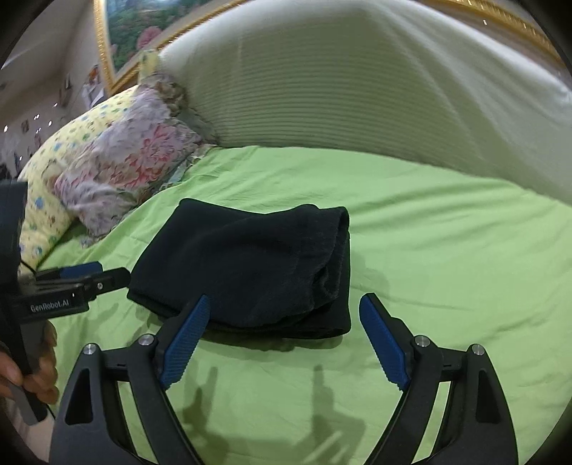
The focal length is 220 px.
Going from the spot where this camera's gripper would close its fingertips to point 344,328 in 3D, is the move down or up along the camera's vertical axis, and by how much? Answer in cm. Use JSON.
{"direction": "down", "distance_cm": 3.5}

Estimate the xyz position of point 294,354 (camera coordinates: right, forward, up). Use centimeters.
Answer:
(0.9, 17.8, -10.6)

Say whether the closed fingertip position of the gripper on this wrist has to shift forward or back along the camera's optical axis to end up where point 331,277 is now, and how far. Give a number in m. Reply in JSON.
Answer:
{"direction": "forward", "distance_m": 0.033}

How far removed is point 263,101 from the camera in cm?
36.5

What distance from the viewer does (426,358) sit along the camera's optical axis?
6.1 cm

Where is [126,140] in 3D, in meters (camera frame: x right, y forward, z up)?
(-0.351, 0.360, 0.215)

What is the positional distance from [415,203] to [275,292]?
230mm

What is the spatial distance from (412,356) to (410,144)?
348 mm

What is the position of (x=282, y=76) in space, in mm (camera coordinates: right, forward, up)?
(-3, 312, 283)

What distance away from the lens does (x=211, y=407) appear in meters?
0.150

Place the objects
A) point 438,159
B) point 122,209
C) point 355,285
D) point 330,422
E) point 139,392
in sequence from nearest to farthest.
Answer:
point 139,392
point 330,422
point 355,285
point 438,159
point 122,209

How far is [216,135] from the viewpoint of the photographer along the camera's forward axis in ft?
1.562

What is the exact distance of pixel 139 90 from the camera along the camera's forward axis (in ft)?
1.262

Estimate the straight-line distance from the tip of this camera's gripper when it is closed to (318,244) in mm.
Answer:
60

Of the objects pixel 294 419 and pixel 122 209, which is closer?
pixel 294 419

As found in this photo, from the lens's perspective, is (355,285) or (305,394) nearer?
(305,394)

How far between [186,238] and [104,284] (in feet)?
0.358

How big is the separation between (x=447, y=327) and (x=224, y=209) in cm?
27.7

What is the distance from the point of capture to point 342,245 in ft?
0.588

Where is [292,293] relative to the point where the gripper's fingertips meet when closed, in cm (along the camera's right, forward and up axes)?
(0.5, 2.6, -0.4)

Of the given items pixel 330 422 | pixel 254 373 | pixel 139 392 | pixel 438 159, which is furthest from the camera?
pixel 438 159

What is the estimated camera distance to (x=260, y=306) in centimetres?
16.4

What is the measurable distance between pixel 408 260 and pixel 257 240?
16.9 cm

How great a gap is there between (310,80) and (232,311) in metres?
0.359

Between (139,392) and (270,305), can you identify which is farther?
(270,305)

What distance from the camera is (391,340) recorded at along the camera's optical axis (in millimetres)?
76

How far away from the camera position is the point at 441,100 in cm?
22.0
